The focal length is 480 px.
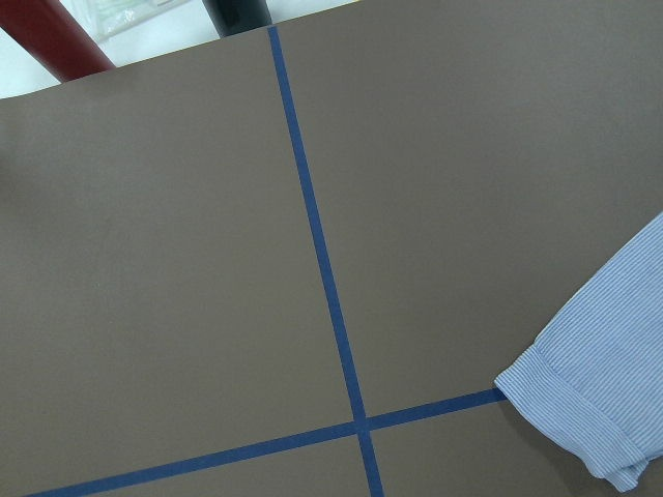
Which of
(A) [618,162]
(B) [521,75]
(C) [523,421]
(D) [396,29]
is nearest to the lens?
(C) [523,421]

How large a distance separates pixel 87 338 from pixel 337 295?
0.228m

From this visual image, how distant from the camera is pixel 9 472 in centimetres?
40.8

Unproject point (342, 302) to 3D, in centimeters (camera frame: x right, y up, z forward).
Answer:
(0.9, -4.4, 41.3)

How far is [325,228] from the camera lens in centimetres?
43.3

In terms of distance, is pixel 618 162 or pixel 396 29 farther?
pixel 396 29

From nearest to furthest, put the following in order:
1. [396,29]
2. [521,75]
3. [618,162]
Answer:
[618,162] < [521,75] < [396,29]

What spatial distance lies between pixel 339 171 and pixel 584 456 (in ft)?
0.982

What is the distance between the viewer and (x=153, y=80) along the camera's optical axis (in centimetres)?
49.7

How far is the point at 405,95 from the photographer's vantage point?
18.02 inches

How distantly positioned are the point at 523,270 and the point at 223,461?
292 mm

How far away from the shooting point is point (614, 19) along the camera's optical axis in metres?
0.453

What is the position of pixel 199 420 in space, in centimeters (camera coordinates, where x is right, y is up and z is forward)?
(-11.0, -14.1, 40.1)

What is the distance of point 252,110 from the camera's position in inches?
18.65

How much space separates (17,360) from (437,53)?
0.485 m

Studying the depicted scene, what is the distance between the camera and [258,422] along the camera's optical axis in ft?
1.295

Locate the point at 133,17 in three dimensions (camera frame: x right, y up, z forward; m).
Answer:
(-0.270, 0.318, 0.652)

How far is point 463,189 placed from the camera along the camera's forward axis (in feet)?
1.399

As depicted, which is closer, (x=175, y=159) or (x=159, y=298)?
(x=159, y=298)

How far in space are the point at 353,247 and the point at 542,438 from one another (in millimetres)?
211

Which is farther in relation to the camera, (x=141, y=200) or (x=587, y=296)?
(x=141, y=200)

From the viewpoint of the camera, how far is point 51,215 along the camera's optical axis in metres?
0.469

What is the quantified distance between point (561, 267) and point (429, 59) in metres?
0.231
